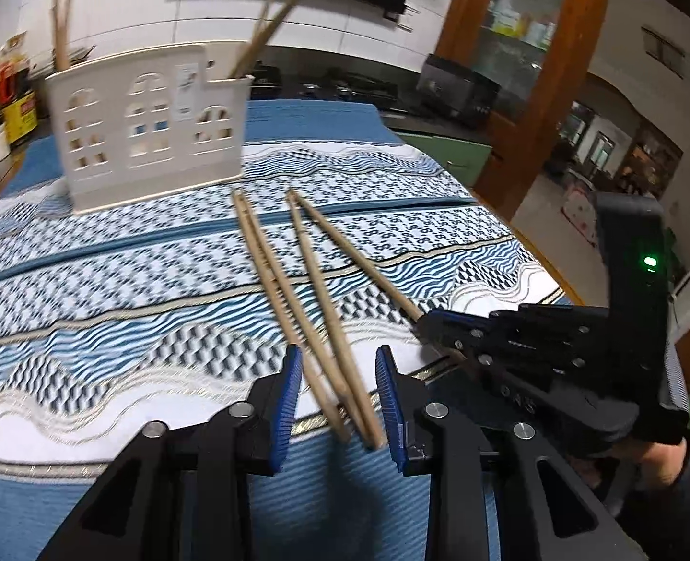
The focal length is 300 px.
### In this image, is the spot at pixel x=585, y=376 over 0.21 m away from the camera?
no

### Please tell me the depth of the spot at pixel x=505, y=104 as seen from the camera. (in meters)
0.996 m

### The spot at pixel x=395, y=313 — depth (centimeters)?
21.3 cm

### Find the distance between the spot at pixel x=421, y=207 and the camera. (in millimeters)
334 mm

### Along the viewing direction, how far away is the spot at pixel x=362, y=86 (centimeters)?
85.4 cm

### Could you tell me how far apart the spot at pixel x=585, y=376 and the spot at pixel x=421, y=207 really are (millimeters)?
272 mm

